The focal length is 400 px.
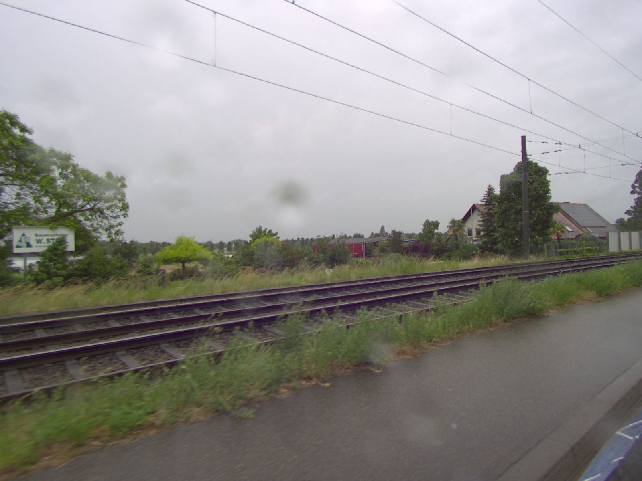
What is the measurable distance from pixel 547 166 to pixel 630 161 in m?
7.79

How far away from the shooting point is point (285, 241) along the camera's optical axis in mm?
38655

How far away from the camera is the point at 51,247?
729 inches

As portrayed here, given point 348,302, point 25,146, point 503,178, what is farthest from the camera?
point 503,178

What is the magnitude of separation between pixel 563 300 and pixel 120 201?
23695 millimetres

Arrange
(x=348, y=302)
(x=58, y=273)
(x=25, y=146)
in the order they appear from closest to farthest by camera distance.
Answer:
1. (x=348, y=302)
2. (x=58, y=273)
3. (x=25, y=146)

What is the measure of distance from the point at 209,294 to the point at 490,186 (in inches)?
1630

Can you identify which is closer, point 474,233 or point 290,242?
point 290,242

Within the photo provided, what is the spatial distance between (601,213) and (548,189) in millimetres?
50971

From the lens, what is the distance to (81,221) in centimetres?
2437

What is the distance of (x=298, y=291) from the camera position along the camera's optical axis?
12.2 meters

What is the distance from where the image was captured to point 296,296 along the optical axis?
12.1 metres

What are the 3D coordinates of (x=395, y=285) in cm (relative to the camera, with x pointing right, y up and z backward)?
(274, -160, -1473)

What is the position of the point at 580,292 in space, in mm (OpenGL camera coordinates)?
(5890, -1144, -9264)

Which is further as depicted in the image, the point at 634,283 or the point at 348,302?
the point at 634,283

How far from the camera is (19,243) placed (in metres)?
17.9

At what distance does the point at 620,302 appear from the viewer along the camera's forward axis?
8615mm

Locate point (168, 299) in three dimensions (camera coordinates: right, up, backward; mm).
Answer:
(-4532, -1686, -11713)

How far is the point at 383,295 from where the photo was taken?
11.4 meters

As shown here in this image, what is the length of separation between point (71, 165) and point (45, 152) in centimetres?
135

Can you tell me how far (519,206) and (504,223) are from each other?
2.09 m

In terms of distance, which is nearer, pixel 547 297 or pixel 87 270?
pixel 547 297

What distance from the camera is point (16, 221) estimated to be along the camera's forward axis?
1961cm
